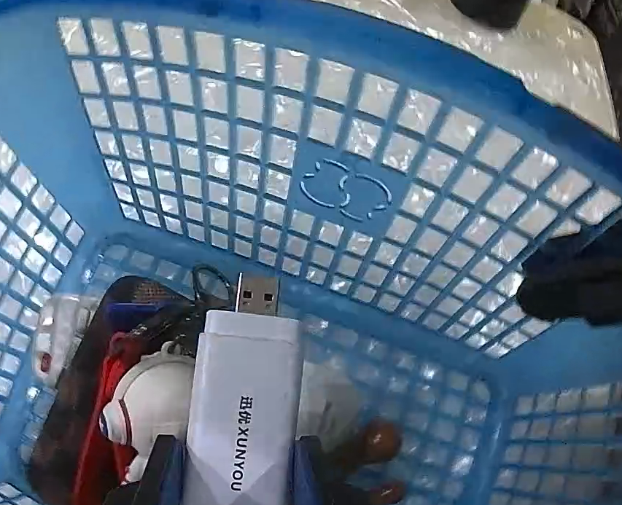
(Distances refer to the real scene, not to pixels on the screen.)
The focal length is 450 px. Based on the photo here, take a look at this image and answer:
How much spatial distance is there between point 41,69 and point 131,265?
0.362ft

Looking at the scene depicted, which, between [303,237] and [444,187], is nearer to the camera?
[444,187]

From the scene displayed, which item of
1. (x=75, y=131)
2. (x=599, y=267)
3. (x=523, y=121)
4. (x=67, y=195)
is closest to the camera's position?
(x=523, y=121)

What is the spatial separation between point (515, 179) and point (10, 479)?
0.754 ft

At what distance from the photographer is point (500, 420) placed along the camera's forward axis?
0.193 metres

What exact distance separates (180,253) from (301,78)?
0.124 meters

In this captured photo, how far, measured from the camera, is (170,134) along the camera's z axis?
0.479ft

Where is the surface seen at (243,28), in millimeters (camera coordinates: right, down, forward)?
(-14, -54, 97)

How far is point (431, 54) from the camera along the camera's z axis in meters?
0.088

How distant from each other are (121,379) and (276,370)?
0.049 metres

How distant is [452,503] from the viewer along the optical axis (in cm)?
17.6

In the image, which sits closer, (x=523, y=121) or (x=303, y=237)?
(x=523, y=121)

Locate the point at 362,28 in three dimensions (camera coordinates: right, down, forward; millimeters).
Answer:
(13, -49, 88)

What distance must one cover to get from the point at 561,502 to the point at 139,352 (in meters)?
0.168

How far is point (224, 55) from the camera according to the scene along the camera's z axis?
10.7 centimetres

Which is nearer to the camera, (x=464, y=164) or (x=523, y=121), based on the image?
(x=523, y=121)

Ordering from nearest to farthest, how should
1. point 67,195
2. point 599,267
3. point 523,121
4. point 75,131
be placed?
point 523,121
point 599,267
point 75,131
point 67,195

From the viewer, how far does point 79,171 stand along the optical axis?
16.7 cm

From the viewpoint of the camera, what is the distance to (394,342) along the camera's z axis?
202mm

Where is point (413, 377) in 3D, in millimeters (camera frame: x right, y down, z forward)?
(48, 56, 198)

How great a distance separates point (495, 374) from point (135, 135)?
18.7cm

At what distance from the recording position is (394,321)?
0.200 meters

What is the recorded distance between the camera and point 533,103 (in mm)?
88
